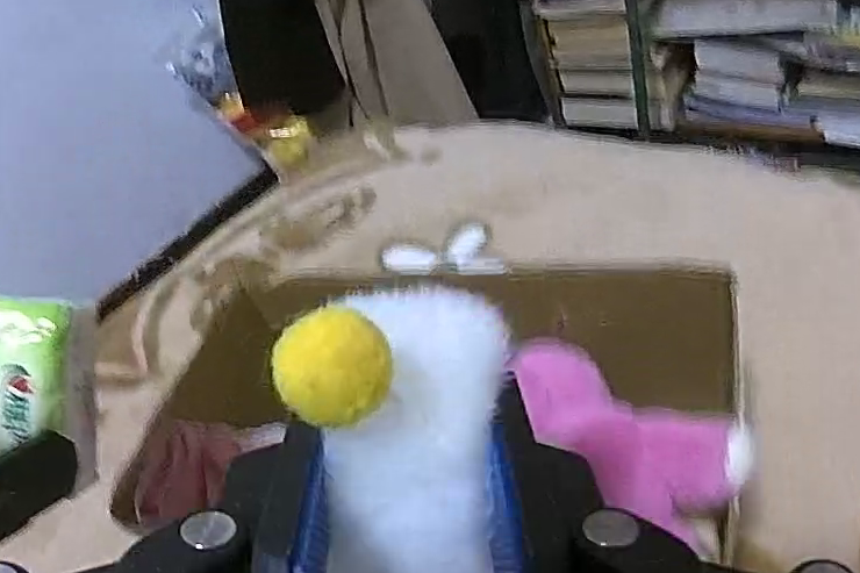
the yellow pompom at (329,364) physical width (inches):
0.7
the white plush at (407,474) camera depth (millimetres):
106
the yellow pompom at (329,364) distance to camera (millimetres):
105
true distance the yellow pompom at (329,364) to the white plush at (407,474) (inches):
0.8
